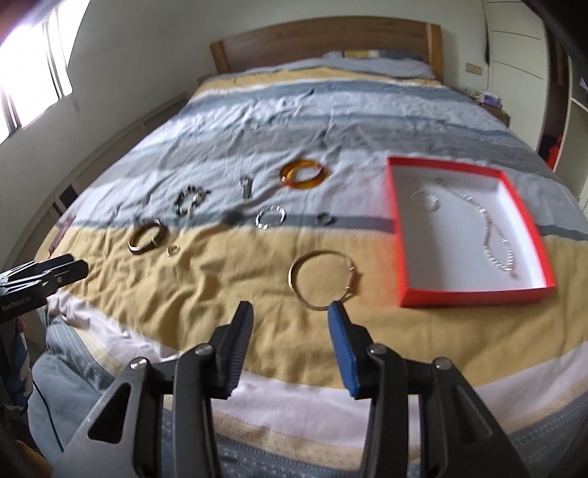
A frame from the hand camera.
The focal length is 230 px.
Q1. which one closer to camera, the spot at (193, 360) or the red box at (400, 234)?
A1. the spot at (193, 360)

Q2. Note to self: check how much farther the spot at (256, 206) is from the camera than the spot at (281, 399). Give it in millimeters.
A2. about 169 millimetres

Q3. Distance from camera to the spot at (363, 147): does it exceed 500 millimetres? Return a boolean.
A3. false

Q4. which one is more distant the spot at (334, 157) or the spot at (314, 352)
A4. the spot at (334, 157)

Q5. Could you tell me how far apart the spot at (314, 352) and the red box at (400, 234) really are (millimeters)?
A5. about 134 millimetres

